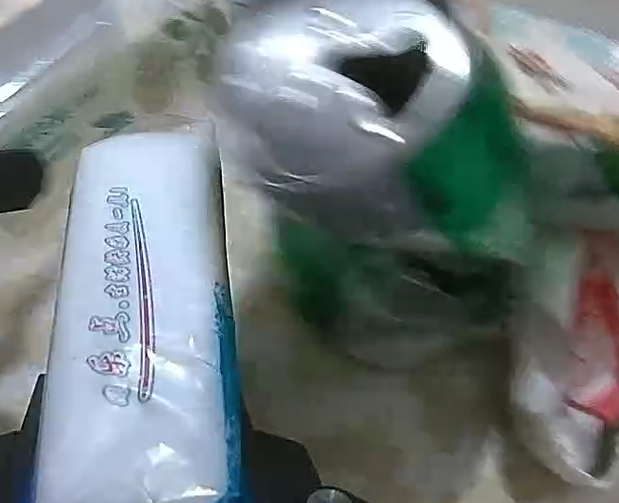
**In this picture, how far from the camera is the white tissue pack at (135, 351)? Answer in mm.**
99 mm.

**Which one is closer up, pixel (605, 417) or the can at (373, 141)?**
The can at (373, 141).

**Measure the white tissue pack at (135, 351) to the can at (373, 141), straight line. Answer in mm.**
56 mm.

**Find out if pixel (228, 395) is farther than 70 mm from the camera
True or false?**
True.

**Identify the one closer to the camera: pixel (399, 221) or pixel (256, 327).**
Pixel (399, 221).

